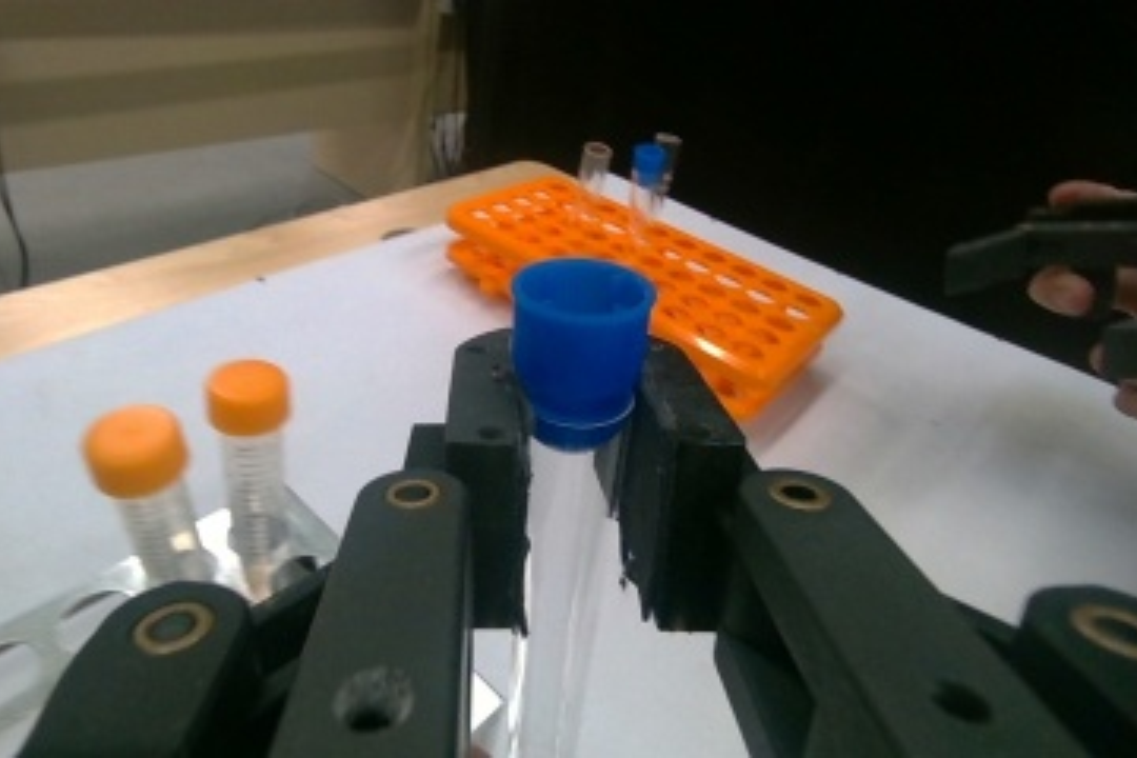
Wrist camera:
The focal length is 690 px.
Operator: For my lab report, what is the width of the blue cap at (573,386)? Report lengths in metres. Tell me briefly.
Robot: Around 0.018 m across.
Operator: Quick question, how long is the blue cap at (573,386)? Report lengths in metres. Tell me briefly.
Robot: I'd put the blue cap at (573,386) at 0.027 m.
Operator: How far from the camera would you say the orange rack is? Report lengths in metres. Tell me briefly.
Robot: 0.397 m, roughly.
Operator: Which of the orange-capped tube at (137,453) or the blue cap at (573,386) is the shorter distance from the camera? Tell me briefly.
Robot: The blue cap is in front.
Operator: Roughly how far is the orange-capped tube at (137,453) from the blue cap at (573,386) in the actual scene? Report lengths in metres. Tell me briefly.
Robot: 0.112 m or so.
